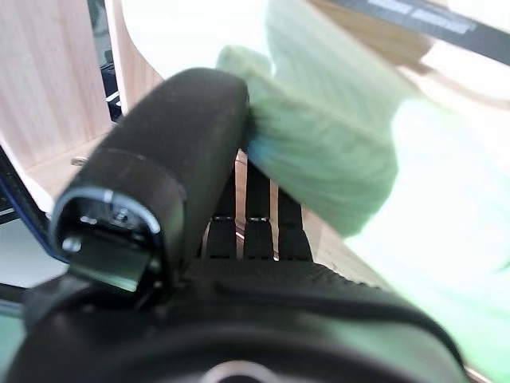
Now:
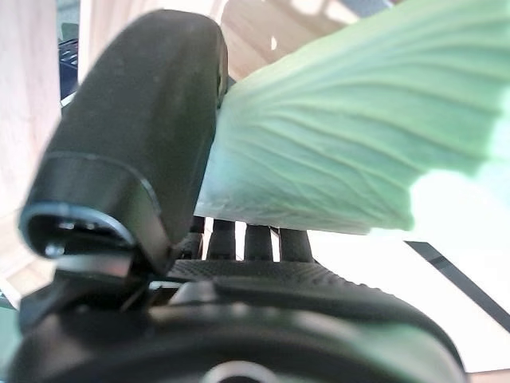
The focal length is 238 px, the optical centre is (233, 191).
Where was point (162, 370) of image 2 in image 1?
on the gripper
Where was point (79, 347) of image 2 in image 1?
on the gripper
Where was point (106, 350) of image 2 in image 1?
on the gripper
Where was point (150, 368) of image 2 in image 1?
on the gripper
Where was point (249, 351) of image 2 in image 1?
on the gripper
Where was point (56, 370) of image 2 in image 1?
on the gripper
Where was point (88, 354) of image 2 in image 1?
on the gripper
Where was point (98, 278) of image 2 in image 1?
on the gripper
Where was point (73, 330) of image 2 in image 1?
on the gripper
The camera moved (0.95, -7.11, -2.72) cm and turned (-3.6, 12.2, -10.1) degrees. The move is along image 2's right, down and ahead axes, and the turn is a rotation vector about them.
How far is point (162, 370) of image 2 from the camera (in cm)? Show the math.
Match in image 1: it moves with the camera, so can't triangulate
Depth by eye: about 4.1 cm
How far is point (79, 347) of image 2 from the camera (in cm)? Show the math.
Match in image 1: it moves with the camera, so can't triangulate
Depth by eye: about 4.2 cm
